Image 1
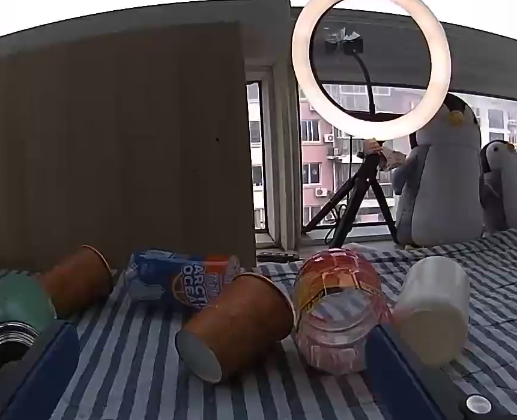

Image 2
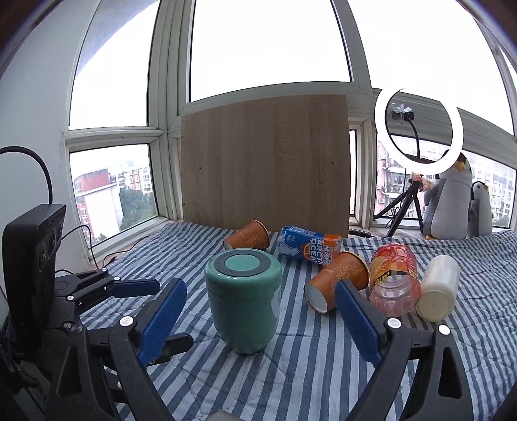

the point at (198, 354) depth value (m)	0.202
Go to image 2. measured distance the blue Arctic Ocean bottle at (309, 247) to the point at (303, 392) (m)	0.263
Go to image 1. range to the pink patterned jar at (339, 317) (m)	0.272
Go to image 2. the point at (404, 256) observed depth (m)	0.236
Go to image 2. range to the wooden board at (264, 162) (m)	0.551
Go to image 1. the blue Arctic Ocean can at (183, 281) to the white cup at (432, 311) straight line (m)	0.252
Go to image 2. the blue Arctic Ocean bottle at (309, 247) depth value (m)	0.371
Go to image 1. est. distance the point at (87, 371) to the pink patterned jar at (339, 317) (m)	0.221
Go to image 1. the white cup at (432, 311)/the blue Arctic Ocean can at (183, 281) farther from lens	blue Arctic Ocean can
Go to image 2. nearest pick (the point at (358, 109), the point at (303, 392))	point at (303, 392)
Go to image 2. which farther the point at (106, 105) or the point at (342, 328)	point at (106, 105)
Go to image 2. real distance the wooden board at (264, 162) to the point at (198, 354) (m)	0.495
